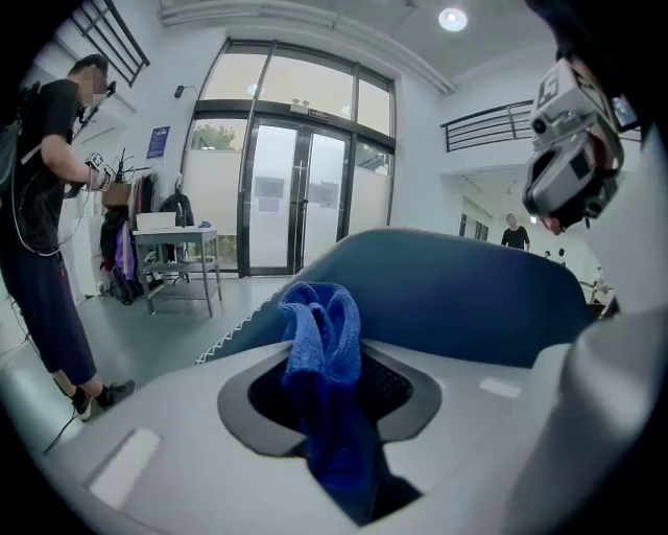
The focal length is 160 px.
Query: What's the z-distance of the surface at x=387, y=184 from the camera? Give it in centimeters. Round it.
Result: 281 centimeters
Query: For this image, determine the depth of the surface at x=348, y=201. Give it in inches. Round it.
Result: 102 inches
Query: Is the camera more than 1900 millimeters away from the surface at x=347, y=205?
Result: Yes
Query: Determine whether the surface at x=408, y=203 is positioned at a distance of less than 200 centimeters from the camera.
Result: No
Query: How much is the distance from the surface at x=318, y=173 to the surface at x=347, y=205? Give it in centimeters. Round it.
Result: 70 centimeters
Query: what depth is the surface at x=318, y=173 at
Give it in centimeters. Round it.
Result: 232 centimeters
